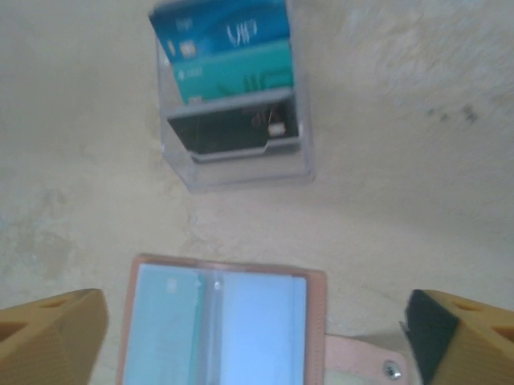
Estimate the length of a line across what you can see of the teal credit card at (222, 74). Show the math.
Physical span ≈ 8.4 cm
Opposite edges: (177, 82), (292, 62)
Span in the image = √((292 - 177)² + (82 - 62)²) = 117 px
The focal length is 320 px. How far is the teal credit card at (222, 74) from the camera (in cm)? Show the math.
Distance from the camera = focal length · physical span / span in the image = 320 · 8.4 / 117 = 23.0 cm
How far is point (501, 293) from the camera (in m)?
0.196
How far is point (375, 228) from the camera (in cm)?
22.4
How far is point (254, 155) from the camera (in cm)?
25.2
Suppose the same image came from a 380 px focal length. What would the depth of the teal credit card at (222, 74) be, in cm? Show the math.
Distance from the camera = focal length · physical span / span in the image = 380 · 8.4 / 117 = 27.3 cm
